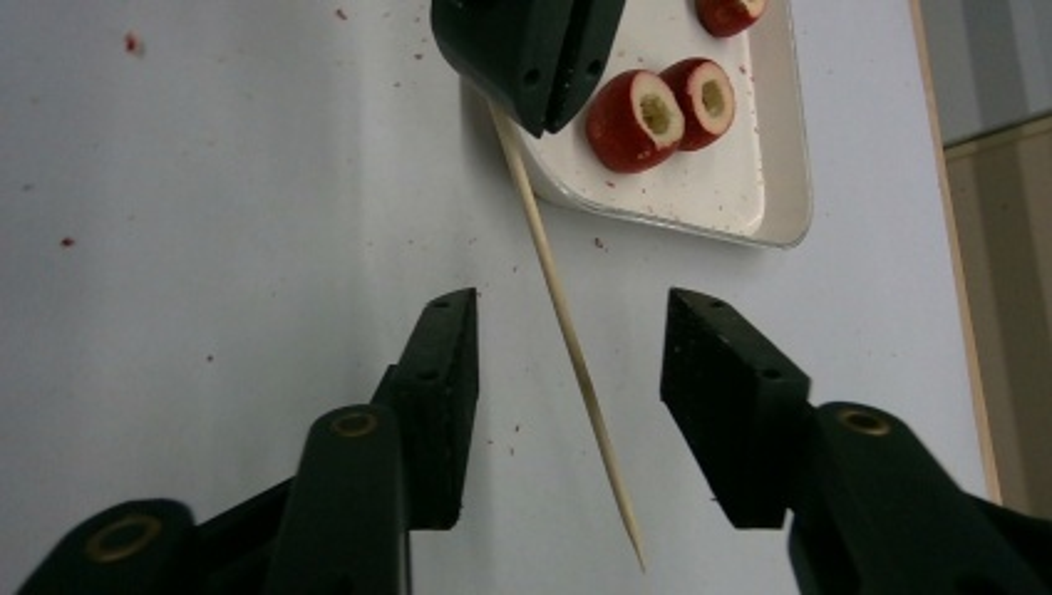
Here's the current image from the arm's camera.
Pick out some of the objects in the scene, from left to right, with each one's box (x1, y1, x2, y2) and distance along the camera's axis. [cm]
1. white tray: [519, 0, 811, 248], 23.0 cm
2. red cored fruit: [586, 69, 685, 174], 16.1 cm
3. red cored fruit: [660, 57, 734, 151], 19.3 cm

